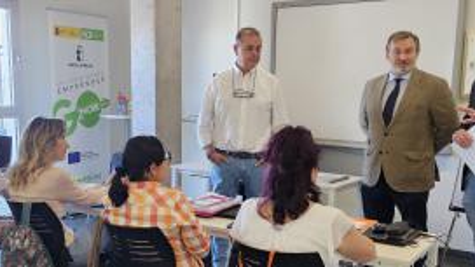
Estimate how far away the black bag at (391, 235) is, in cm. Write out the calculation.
Endpoints: (367, 234), (422, 234)
Physical size ≈ 21.8 cm
Size in pixels = 422 - 367 = 55 px
Focal length ≈ 560 px
Depth = focal length · physical size / size in pixels = 560 · 21.8 / 55 = 222.0 cm
